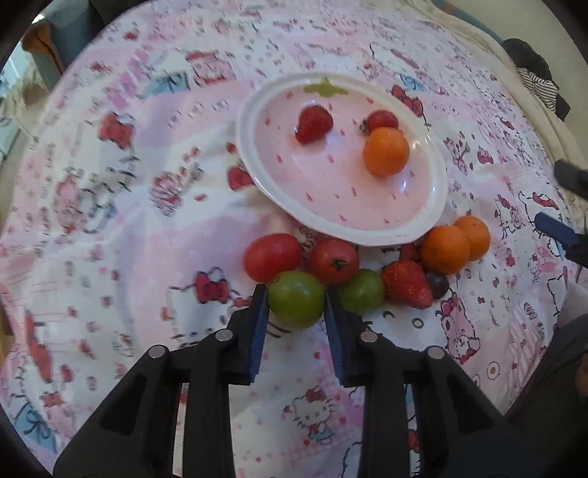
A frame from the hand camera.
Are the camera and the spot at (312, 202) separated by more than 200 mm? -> no
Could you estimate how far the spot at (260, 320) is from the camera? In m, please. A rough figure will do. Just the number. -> 0.09
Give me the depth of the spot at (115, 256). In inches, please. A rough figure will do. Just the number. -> 4
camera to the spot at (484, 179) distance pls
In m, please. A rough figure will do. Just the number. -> 0.22
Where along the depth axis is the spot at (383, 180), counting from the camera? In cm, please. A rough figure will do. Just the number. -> 19
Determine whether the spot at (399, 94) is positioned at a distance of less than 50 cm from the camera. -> yes
